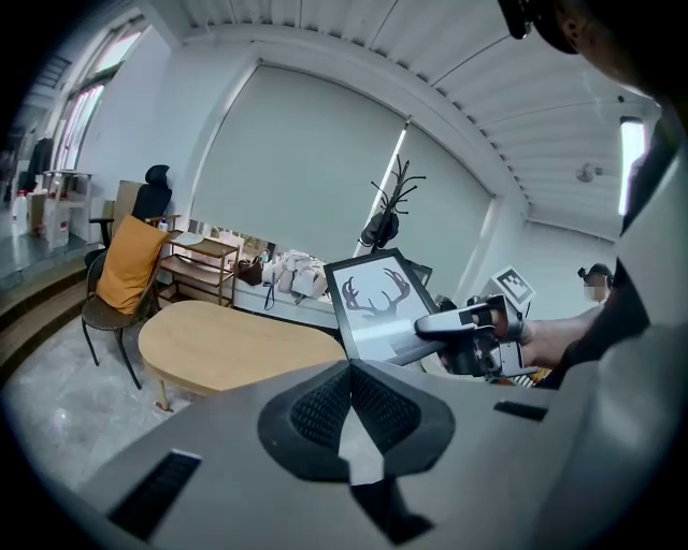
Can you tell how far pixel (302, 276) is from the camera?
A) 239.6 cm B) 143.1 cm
B
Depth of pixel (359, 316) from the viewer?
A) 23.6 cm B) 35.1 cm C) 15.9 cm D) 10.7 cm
A
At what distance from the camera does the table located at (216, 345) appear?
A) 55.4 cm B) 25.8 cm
A
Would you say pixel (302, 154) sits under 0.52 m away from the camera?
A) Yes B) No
B
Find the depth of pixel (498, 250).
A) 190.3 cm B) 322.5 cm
A
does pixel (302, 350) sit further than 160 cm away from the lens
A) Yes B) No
B
